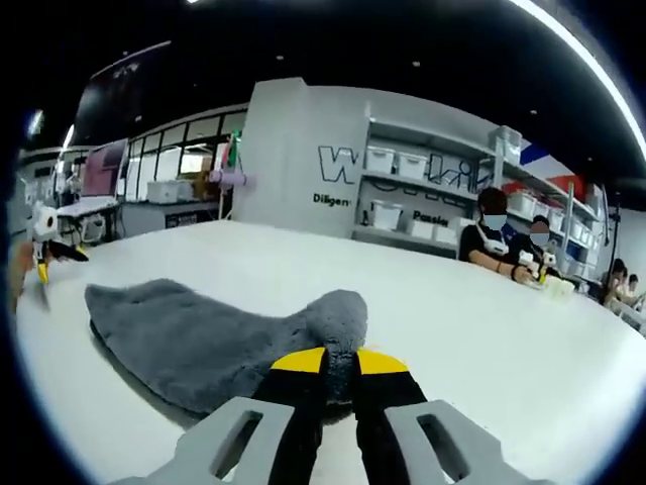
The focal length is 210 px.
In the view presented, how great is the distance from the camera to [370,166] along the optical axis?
6.418 ft

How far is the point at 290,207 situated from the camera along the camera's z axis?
2736 mm

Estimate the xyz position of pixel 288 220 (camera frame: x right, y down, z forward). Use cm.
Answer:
(-63.2, -42.2, 277.4)

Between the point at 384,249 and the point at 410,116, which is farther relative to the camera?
the point at 410,116

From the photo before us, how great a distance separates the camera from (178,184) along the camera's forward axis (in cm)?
183.2

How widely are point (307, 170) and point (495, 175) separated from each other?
226.8 centimetres

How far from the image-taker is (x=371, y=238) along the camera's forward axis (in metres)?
2.599

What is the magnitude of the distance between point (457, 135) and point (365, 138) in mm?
1476

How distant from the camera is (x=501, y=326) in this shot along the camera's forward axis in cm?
33.0

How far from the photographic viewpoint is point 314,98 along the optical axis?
2352 millimetres

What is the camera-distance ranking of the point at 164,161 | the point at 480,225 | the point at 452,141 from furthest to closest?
the point at 164,161 → the point at 452,141 → the point at 480,225

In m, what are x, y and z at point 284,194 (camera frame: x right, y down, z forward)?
(-0.672, -0.756, 2.658)

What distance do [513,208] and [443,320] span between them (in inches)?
105.32

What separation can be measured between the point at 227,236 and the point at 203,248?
0.183 m

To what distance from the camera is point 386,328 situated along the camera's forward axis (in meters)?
0.315

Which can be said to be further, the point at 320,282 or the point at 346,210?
the point at 346,210

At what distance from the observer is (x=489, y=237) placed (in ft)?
3.553
